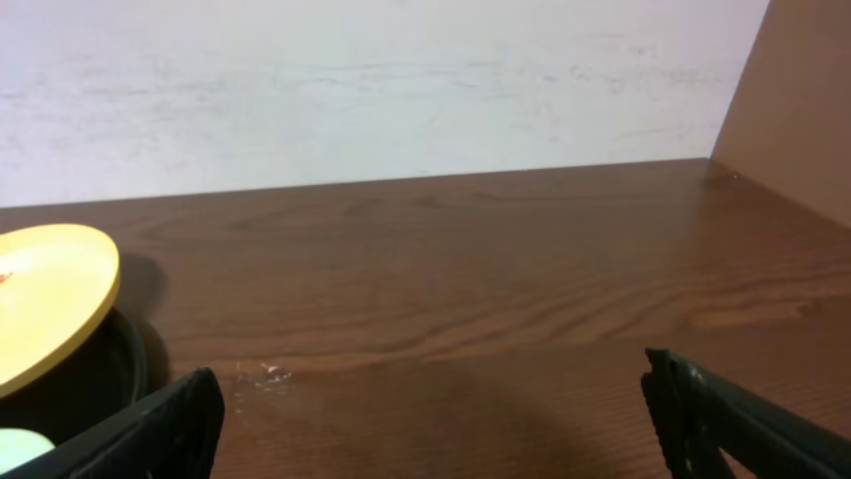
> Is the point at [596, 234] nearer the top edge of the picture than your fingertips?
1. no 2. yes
2.
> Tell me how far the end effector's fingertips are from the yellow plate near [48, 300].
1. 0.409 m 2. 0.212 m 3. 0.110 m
1.
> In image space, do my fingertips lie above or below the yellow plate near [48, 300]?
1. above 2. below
2.
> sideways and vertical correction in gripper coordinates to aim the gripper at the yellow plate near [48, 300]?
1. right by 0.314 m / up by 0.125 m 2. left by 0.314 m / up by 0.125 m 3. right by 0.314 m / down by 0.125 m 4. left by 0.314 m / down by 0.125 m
4.
